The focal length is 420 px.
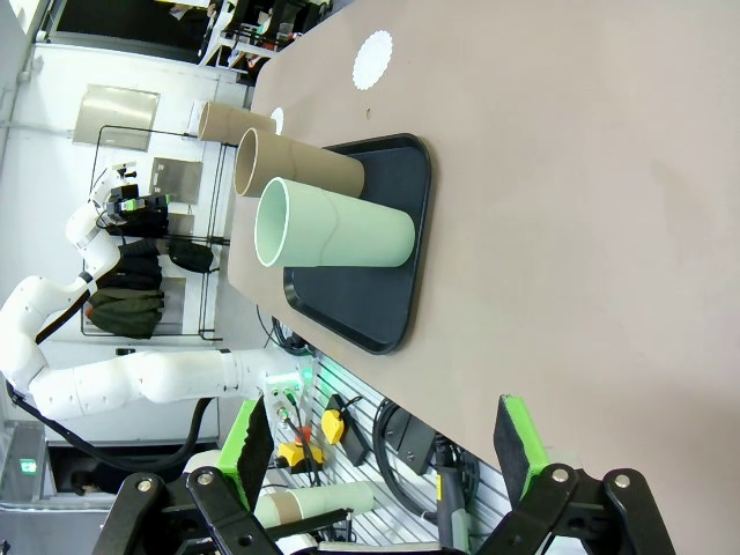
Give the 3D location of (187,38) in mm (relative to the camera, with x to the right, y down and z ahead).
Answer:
(-1820, -2499, 3369)

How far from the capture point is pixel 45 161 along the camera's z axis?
3.028 metres

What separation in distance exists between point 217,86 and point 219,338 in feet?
8.866

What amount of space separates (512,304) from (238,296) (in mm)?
3774

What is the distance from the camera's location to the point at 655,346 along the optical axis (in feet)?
0.813

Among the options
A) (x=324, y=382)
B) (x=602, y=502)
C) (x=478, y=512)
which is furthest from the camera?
(x=324, y=382)

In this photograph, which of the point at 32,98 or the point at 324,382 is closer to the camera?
the point at 324,382

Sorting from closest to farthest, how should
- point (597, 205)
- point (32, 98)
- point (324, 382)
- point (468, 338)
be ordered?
point (597, 205) → point (468, 338) → point (324, 382) → point (32, 98)

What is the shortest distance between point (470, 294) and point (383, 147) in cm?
23.3

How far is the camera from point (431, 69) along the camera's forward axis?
17.67 inches

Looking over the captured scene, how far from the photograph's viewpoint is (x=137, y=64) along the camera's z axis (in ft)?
10.717

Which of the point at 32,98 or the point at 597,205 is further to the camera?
the point at 32,98

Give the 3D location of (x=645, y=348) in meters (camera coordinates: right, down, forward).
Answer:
(0.197, 0.042, 0.253)

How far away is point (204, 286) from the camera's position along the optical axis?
4.176 meters

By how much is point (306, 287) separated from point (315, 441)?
1.416 feet

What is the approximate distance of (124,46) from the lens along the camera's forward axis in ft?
10.051

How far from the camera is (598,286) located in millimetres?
288

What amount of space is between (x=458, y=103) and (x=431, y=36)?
118mm

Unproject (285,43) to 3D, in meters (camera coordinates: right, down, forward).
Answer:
(-0.649, -1.864, 2.751)

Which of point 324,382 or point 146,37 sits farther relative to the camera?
point 146,37

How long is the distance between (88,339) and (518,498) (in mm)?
4660

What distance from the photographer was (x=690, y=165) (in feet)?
0.732

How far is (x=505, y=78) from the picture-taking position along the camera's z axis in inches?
14.15
